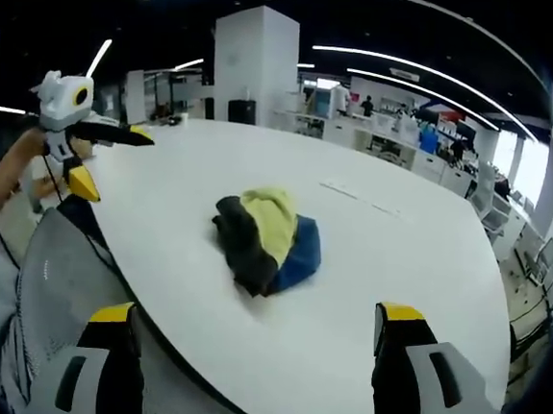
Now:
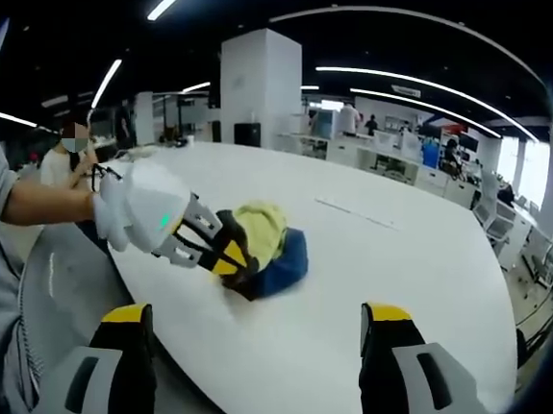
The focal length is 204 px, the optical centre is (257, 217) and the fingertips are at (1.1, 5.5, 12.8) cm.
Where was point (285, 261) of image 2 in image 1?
[298, 253]
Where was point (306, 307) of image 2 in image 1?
[320, 303]
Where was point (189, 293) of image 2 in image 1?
[198, 288]
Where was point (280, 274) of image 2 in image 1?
[293, 267]
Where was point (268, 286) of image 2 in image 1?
[282, 281]
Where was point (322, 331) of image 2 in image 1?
[337, 328]
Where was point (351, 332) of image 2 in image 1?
[363, 330]
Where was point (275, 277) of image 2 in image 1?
[288, 270]
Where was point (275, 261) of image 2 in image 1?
[289, 254]
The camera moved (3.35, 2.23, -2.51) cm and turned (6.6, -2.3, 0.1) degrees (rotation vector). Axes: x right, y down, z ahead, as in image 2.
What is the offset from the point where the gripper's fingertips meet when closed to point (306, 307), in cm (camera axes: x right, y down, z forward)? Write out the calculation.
In image 1: (320, 303)
Lens distortion: too large to triangulate
Estimated depth: about 28.6 cm
Right of the camera: about 7.6 cm
Down from the camera: about 13.9 cm
Offset = (right, down, depth) - fingertips = (7.6, 13.9, 28.6) - (1.1, 5.5, 12.8) = (6.5, 8.4, 15.8) cm
Between the fingers? no
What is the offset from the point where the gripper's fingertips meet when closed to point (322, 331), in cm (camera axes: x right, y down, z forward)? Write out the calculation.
In image 1: (337, 328)
Lens distortion: too large to triangulate
Estimated depth: about 24.5 cm
Right of the camera: about 9.3 cm
Down from the camera: about 16.1 cm
Offset = (right, down, depth) - fingertips = (9.3, 16.1, 24.5) - (1.1, 5.5, 12.8) = (8.2, 10.6, 11.7) cm
Between the fingers? no
